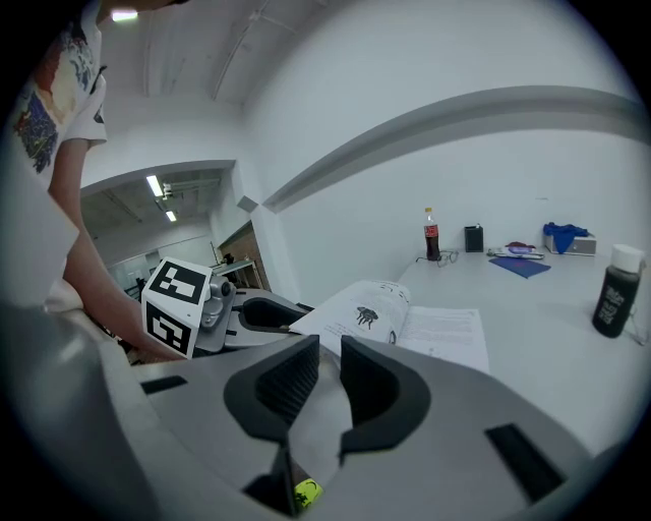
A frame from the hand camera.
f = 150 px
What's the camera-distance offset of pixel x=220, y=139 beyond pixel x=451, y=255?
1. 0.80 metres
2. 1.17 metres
1
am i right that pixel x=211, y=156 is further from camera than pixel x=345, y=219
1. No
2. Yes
2
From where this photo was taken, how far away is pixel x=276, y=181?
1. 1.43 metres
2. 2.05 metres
1
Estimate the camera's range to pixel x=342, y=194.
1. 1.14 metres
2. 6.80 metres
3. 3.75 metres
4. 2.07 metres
1
